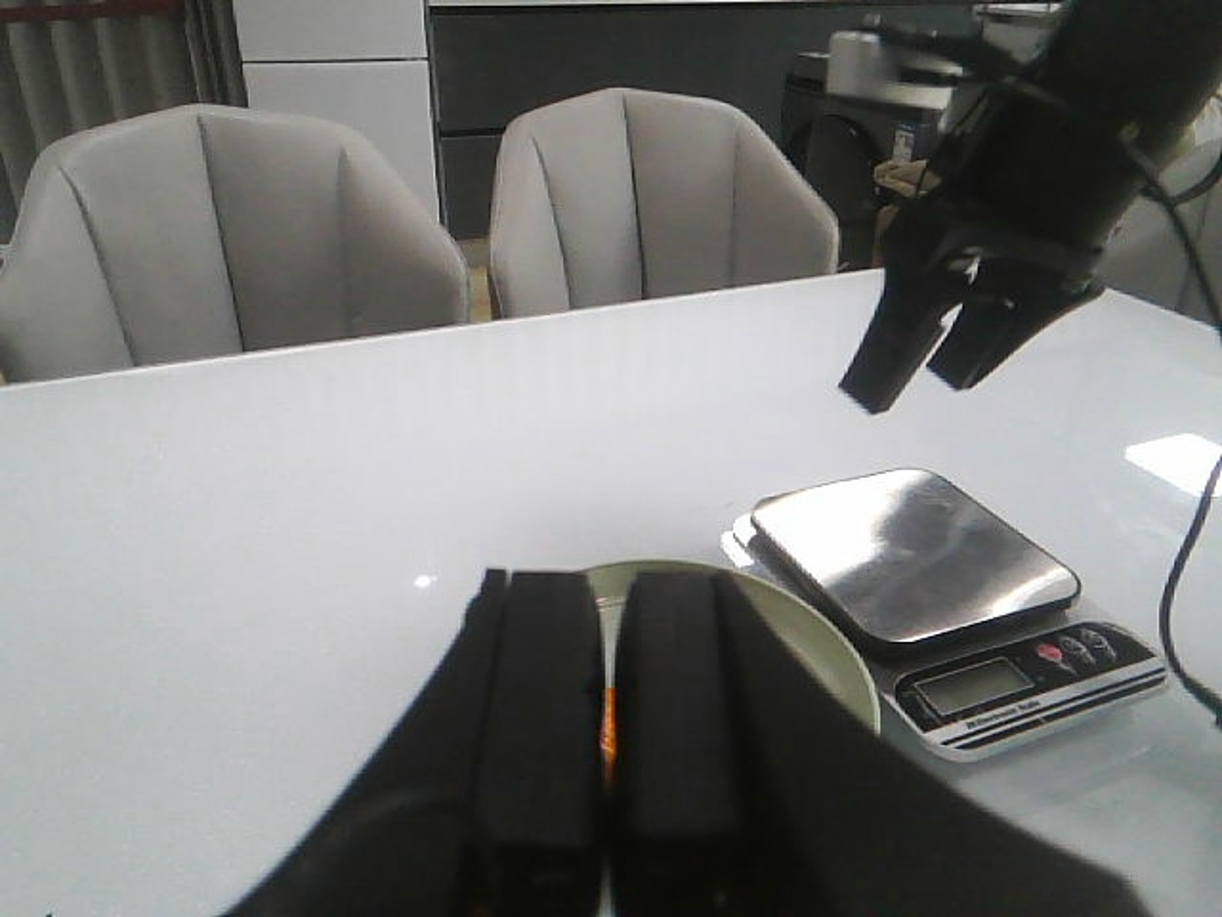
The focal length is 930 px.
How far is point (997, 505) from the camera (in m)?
0.643
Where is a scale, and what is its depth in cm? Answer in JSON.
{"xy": [969, 635], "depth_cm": 47.2}
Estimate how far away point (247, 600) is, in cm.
55.1
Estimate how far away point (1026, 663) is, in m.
0.464
